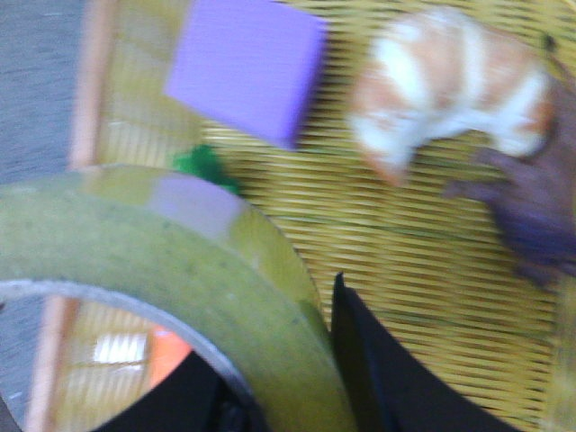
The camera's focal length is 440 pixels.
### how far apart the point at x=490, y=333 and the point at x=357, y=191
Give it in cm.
Somewhere around 11.0cm.

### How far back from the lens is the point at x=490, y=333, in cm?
Around 25.3cm.

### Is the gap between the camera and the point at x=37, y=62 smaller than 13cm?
no

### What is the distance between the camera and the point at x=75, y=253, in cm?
7.5cm from the camera.

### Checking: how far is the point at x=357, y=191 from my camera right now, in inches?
Estimated at 10.7in.

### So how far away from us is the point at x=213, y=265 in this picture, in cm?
7.7cm.

